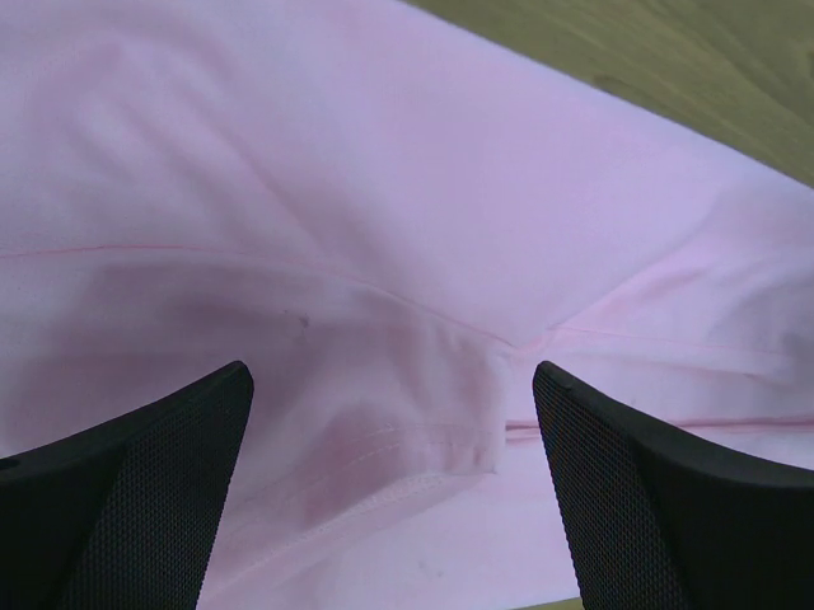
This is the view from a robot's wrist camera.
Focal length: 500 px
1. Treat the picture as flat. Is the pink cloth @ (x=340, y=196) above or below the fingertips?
above
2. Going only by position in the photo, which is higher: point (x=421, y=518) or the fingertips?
the fingertips
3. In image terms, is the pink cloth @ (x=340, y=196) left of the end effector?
yes
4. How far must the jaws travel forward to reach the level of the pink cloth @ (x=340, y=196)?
5.7 centimeters
